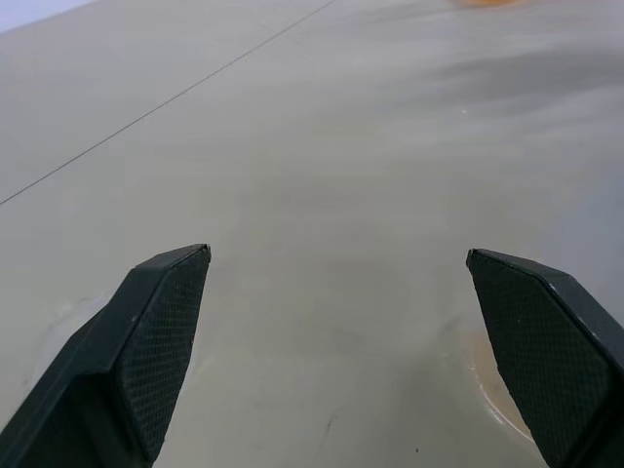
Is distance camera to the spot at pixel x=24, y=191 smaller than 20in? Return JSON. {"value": true}
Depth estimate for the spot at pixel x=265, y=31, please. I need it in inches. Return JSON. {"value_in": 17.9}
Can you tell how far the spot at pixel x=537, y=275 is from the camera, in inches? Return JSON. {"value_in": 2.8}
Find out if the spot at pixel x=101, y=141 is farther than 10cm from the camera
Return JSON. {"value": true}
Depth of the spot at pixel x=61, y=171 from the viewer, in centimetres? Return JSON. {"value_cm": 27.6}
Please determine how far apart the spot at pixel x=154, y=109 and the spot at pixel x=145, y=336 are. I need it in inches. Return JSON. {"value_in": 12.4}
